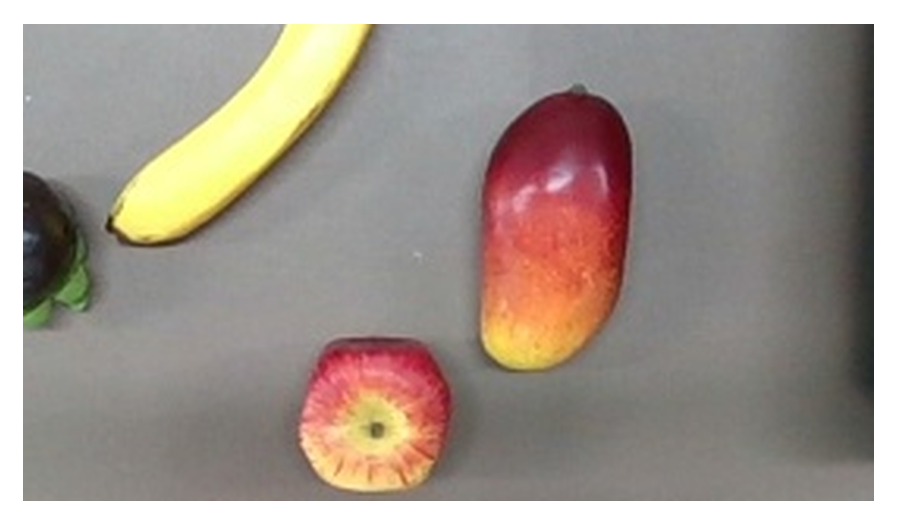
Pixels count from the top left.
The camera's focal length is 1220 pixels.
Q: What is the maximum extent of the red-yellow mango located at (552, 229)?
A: 0.114 meters
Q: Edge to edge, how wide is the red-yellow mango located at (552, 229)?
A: 0.060 meters
